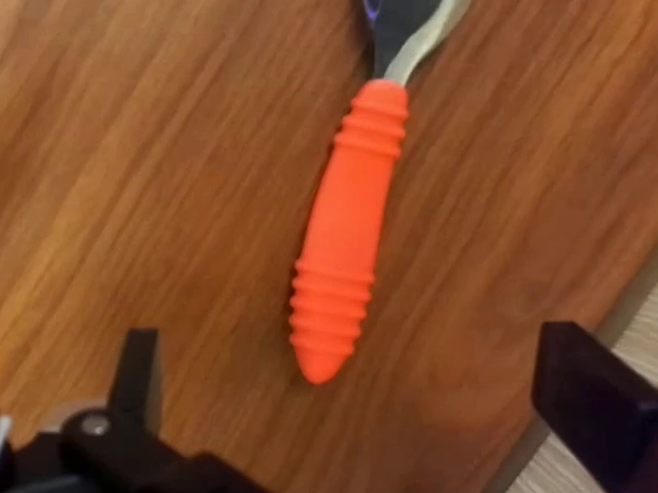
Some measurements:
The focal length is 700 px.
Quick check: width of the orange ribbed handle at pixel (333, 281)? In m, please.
0.020m.
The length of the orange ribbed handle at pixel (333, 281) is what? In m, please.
0.085m.
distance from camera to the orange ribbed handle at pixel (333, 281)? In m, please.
0.196m.
